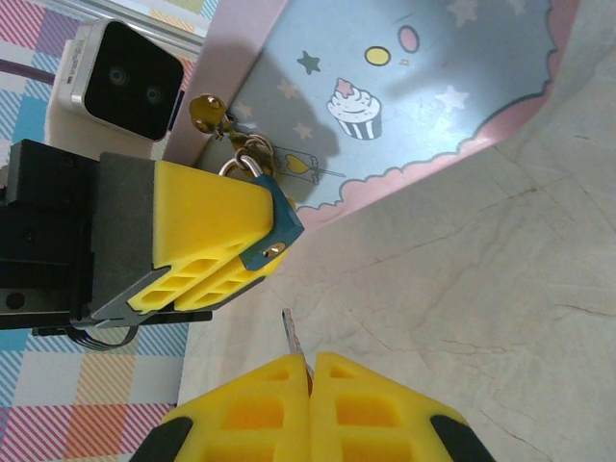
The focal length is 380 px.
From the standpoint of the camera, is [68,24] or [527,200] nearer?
[527,200]

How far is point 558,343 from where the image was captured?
0.419 feet

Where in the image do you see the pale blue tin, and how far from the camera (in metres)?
(414,96), 0.095 metres

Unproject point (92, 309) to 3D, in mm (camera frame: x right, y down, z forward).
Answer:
(-72, 26, 128)

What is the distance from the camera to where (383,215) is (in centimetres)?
22.7

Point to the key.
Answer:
(290, 332)

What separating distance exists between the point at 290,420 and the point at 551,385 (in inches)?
4.33

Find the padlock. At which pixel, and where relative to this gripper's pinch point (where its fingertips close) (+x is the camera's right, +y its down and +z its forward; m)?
(278, 226), offset (-0.010, -0.037, 0.031)

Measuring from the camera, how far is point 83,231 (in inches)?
5.76

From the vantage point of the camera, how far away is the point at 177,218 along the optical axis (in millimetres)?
116

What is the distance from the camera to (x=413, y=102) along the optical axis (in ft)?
0.32

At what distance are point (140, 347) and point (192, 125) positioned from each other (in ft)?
2.21

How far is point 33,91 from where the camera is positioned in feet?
2.21

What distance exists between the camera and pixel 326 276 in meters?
0.28

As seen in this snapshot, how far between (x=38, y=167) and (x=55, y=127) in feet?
0.12

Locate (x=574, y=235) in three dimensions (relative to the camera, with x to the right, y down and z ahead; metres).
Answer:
(0.094, 0.001, 0.130)

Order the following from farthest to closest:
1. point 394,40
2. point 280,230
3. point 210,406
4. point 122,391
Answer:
point 122,391, point 280,230, point 394,40, point 210,406

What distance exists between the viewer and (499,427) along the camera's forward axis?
0.463ft

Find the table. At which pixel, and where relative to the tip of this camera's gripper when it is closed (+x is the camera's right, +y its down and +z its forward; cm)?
(500, 289), offset (7.8, -1.2, 5.8)

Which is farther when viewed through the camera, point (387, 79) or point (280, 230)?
point (280, 230)

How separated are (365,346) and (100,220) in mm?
157
